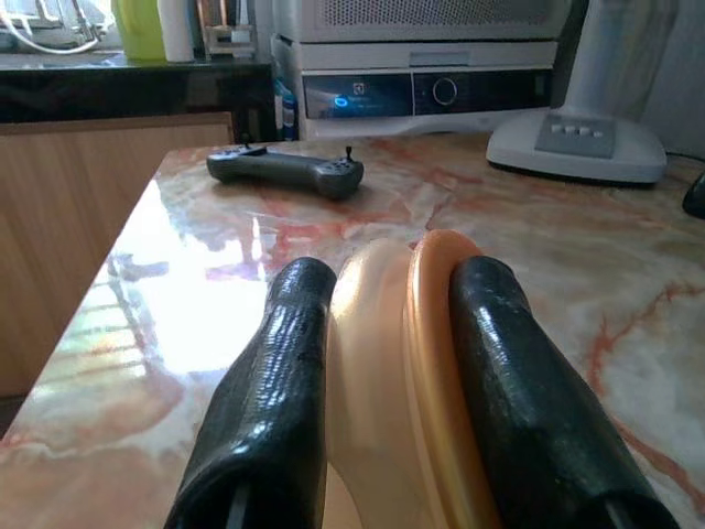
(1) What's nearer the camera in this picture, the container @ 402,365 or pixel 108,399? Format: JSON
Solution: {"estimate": "container @ 402,365"}
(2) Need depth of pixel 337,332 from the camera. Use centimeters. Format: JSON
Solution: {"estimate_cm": 8.6}
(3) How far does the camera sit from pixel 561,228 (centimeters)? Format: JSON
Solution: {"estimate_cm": 46.6}
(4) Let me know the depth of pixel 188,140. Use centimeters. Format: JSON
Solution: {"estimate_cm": 93.3}
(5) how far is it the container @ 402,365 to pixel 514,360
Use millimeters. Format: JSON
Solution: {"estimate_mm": 20}
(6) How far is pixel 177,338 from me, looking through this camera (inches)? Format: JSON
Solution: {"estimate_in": 12.2}
